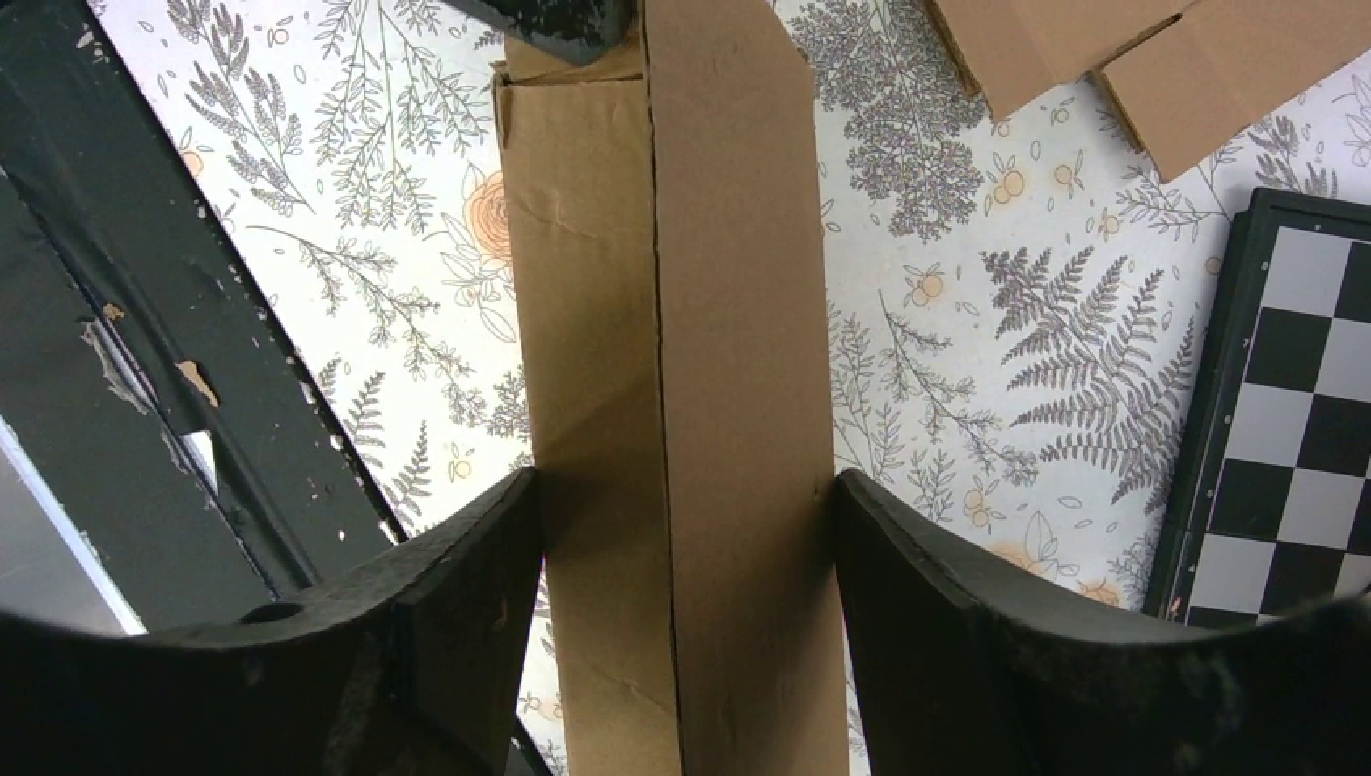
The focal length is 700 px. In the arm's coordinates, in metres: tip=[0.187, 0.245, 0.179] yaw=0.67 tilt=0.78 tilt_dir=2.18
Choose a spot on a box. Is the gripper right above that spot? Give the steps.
Box: at (653, 138)
Going straight down, the gripper lands at: (688, 481)
Error right in the picture ≈ -0.006 m
Error up in the picture ≈ 0.061 m
Picture right, in the arm's axes = (cos(yaw), sin(yaw)) = (cos(0.67), sin(0.67)) = (0.784, 0.621)
Picture up, in the arm's axes = (-sin(yaw), cos(yaw)) = (-0.621, 0.784)
Move = error right × picture right + error up × picture up = -0.006 × (0.784, 0.621) + 0.061 × (-0.621, 0.784) = (-0.043, 0.044) m
Target = tip + move = (0.187, 0.245) + (-0.043, 0.044) = (0.144, 0.289) m
Distance to move = √((-0.043)² + 0.044²) = 0.062 m
Lined up (within 0.02 m)? 0.062 ≥ 0.02, so no
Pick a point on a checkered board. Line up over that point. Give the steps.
Checkered board: at (1263, 548)
Going straight down, the gripper lands at: (688, 481)
Error right in the picture ≈ 0.280 m
Error up in the picture ≈ -0.073 m
Picture right, in the arm's axes = (cos(yaw), sin(yaw)) = (cos(0.67), sin(0.67)) = (0.784, 0.621)
Picture up, in the arm's axes = (-sin(yaw), cos(yaw)) = (-0.621, 0.784)
Move = error right × picture right + error up × picture up = 0.280 × (0.784, 0.621) + (-0.073) × (-0.621, 0.784) = (0.265, 0.117) m
Target = tip + move = (0.187, 0.245) + (0.265, 0.117) = (0.452, 0.362) m
Distance to move = √(0.265² + 0.117²) = 0.290 m
Lined up already (within 0.02 m)? 0.290 ≥ 0.02, so no
